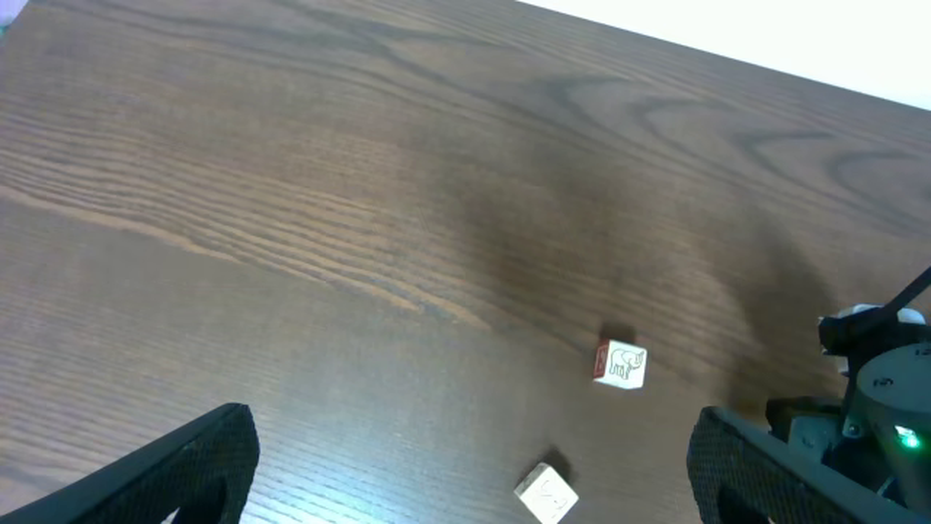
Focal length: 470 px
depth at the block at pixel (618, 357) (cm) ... 36.3
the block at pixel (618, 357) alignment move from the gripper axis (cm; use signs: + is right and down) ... (+11.6, +15.3)
